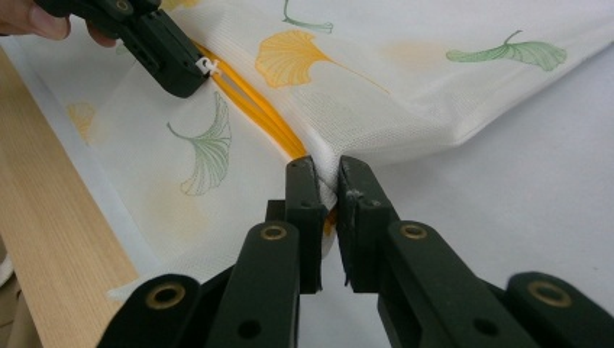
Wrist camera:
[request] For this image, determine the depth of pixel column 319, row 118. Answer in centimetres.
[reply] 12.2
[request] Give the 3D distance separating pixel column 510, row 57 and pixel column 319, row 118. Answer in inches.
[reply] 5.3
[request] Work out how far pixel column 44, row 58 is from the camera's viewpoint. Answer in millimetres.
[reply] 275
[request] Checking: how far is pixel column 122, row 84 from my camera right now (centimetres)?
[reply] 23.0
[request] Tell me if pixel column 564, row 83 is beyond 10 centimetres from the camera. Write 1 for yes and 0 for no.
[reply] 1
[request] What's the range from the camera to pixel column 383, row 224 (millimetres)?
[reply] 76
